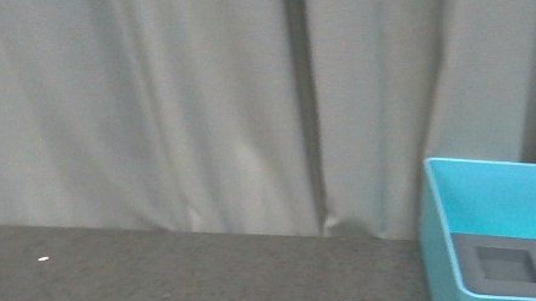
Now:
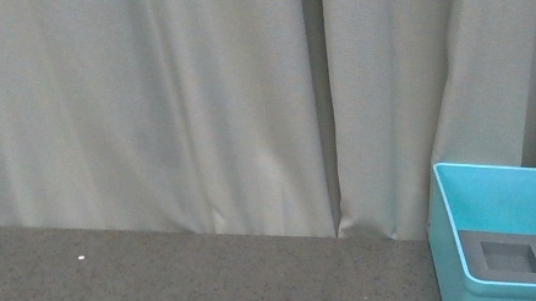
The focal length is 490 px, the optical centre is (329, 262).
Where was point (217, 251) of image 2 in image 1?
[192, 252]
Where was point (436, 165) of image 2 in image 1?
[428, 160]
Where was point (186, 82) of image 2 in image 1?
[155, 68]
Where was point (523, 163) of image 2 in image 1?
[521, 156]
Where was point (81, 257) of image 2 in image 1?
[43, 258]
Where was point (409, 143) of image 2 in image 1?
[399, 136]
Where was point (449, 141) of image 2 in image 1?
[442, 133]
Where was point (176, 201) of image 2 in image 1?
[148, 197]
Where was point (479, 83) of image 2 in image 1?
[475, 72]
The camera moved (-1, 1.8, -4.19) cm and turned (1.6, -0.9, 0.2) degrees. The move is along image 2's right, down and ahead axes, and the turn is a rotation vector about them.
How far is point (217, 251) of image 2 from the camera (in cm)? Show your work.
In image 1: (192, 252)
Lens distortion: small
Corrected for the turn = (192, 252) rotated by (-1.6, 0.9, -0.2) degrees = (200, 266)
Shift in x = 200 - 217 = -17 px
Pixels from centre = 200 - 329 = -129 px
Depth = (focal length × move right - pixels from centre × move ahead) / shift = (490 × (-1) - (-129) × (-4.19)) / (-17) = (-490 - 540.51) / (-17) = -1030.51 / (-17) = 60.6 cm
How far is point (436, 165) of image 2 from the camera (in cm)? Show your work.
In image 1: (428, 160)
Lens distortion: small
Corrected for the turn = (428, 160) rotated by (-1.6, 0.9, -0.2) degrees = (435, 174)
Shift in y = 174 - 165 = 9 px, too small to triangulate
Depth ≈ 59.1 cm
